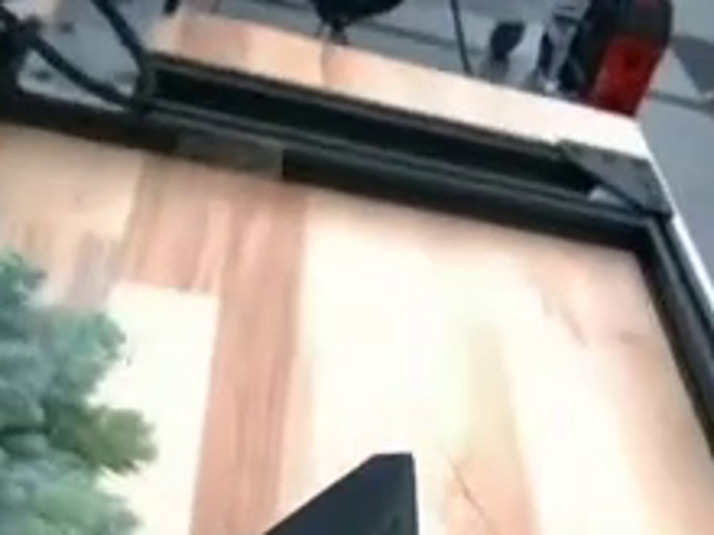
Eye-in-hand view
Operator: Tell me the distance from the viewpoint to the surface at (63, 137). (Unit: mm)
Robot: 540 millimetres
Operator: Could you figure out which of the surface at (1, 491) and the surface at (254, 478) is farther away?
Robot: the surface at (254, 478)
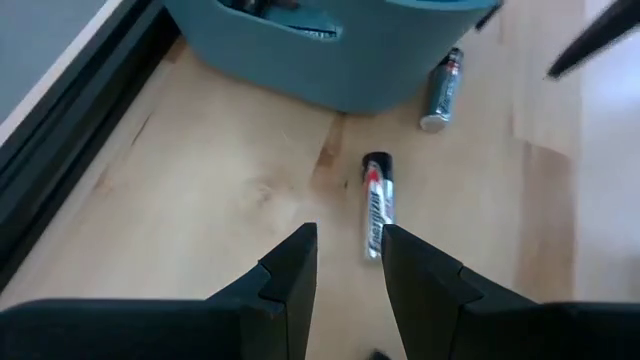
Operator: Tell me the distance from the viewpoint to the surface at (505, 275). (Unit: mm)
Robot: 146 millimetres
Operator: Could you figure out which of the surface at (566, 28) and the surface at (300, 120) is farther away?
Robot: the surface at (566, 28)
